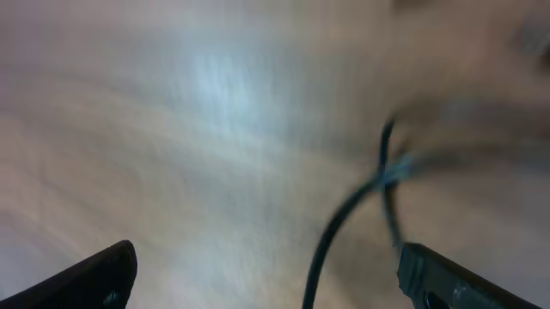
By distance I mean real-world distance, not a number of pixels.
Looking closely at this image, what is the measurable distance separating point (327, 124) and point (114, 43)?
17.4 cm

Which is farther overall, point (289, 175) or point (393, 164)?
point (289, 175)

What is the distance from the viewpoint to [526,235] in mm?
106

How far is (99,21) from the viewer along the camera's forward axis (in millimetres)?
214

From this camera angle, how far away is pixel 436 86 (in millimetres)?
117

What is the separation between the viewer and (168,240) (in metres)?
0.189

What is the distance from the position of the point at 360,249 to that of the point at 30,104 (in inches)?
12.44

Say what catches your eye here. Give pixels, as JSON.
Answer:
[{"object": "cables", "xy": [344, 215]}]

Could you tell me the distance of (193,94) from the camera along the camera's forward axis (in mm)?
175

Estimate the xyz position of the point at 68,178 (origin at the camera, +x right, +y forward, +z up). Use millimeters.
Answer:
(-177, 239, -21)

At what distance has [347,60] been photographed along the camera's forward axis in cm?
13.3

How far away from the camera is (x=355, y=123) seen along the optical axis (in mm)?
132

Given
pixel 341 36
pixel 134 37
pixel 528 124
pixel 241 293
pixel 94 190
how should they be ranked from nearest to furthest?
pixel 528 124
pixel 341 36
pixel 241 293
pixel 134 37
pixel 94 190

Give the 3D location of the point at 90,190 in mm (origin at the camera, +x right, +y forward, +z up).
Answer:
(-148, 226, -31)

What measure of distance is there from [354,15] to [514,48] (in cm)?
6.4

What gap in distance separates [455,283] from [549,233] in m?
0.065

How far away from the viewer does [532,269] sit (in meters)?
0.105

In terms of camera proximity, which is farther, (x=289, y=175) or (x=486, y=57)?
(x=289, y=175)
